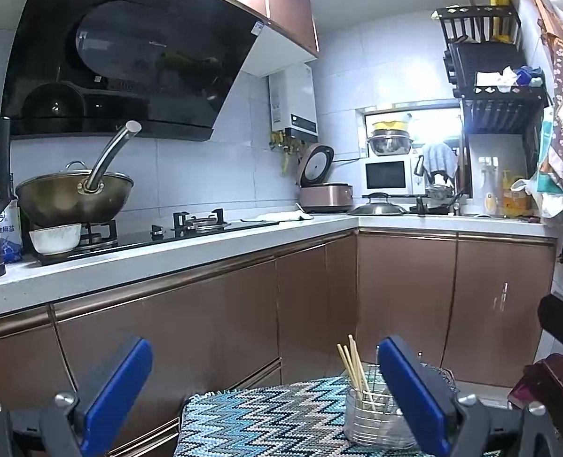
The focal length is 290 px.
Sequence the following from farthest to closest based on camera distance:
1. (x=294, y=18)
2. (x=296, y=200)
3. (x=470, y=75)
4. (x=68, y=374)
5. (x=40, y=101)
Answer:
(x=296, y=200) → (x=294, y=18) → (x=470, y=75) → (x=40, y=101) → (x=68, y=374)

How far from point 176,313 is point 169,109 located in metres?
0.82

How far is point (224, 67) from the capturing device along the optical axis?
1.01 meters

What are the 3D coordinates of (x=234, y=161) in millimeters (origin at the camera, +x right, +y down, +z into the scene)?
(-239, -347, 1443)

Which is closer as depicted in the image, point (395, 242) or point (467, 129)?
point (395, 242)

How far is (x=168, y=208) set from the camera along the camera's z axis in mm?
1136

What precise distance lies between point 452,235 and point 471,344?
0.48 meters

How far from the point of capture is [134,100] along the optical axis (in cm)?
85.5

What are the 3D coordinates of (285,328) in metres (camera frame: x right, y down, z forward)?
(0.014, 0.302, 0.837)

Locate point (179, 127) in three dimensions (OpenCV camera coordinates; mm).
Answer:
(-414, -427, 1097)

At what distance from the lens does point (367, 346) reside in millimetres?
1277

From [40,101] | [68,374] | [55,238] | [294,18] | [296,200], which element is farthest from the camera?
[296,200]

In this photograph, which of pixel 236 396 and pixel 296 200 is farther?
pixel 296 200

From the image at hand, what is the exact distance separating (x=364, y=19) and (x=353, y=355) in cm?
211.6

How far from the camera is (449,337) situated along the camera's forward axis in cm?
103.3

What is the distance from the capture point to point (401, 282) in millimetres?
1163

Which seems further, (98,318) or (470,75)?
(470,75)

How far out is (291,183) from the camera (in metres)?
1.84

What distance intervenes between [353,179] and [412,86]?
29.34 inches

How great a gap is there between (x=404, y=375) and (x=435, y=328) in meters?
1.22

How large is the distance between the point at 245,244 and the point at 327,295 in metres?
0.50

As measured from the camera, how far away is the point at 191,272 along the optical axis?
56.2cm

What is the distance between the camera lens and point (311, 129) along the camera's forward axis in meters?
1.76
